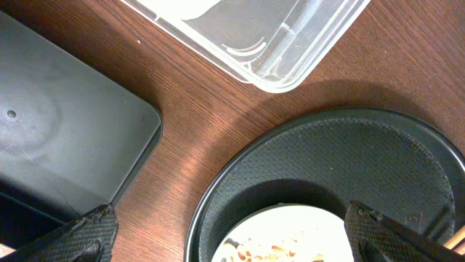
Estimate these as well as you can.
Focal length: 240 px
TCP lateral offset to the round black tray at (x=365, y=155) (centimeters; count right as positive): 15.6
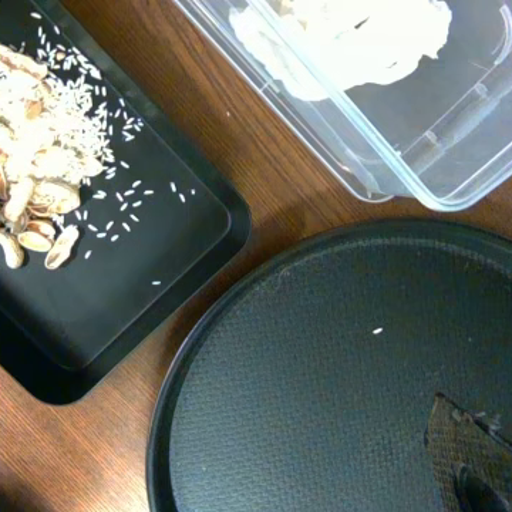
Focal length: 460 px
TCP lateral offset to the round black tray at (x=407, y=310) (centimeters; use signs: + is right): 14.9
